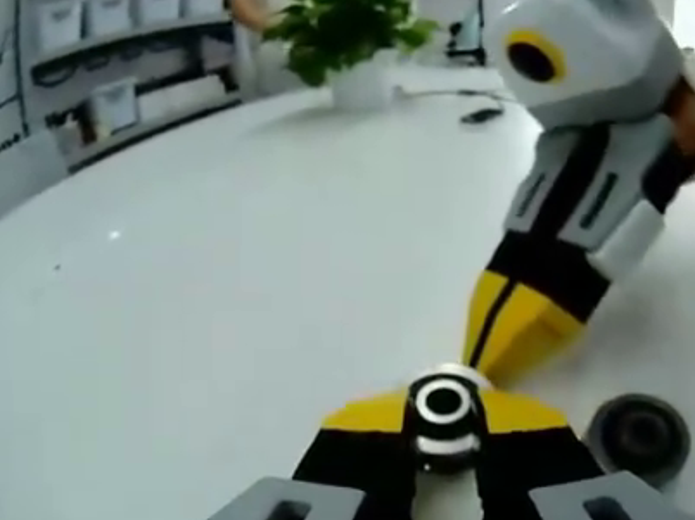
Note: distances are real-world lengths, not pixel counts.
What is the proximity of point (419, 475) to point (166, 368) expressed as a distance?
14.2cm

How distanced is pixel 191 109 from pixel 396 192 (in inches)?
88.08

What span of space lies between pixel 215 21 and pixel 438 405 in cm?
240.8

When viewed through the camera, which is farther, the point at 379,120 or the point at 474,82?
the point at 474,82

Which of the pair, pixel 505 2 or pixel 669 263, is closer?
pixel 669 263

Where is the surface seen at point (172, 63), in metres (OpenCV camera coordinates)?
(-1.384, -1.354, 2.211)

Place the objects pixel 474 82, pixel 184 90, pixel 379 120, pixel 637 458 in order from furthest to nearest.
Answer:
pixel 184 90 → pixel 474 82 → pixel 379 120 → pixel 637 458

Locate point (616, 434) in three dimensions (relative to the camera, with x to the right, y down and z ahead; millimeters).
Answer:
(85, 64, 90)

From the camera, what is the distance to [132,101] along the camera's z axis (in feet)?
5.852

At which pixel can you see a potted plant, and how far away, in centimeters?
(346,31), 59.9 centimeters

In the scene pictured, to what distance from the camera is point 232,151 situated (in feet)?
1.892

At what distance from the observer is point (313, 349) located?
0.183 metres

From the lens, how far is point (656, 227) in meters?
0.096

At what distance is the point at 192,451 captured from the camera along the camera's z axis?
0.137 metres

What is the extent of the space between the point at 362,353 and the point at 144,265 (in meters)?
0.217

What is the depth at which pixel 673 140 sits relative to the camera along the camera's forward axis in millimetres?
93

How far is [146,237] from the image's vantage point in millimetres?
334

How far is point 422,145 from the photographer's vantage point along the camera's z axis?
45.1 centimetres
